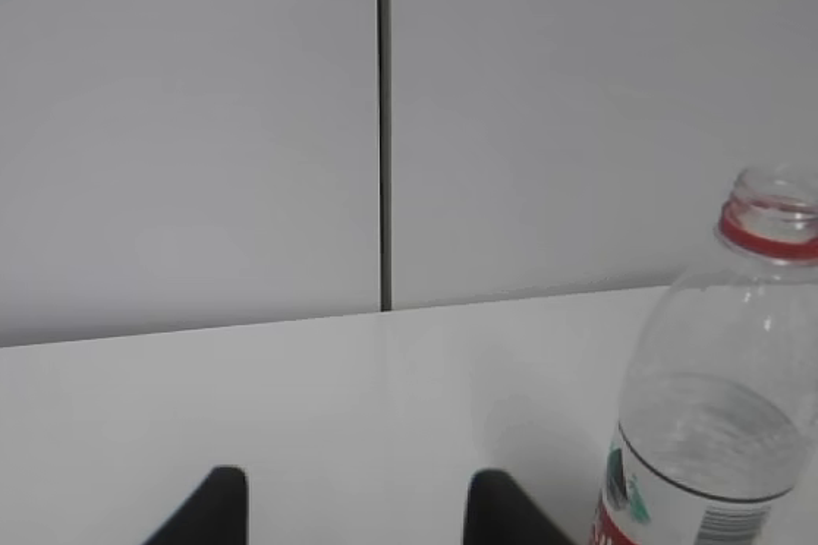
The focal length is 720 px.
Measured left/right from the fingertips, the bottle seen at [711, 446] sits 112 mm to the right.
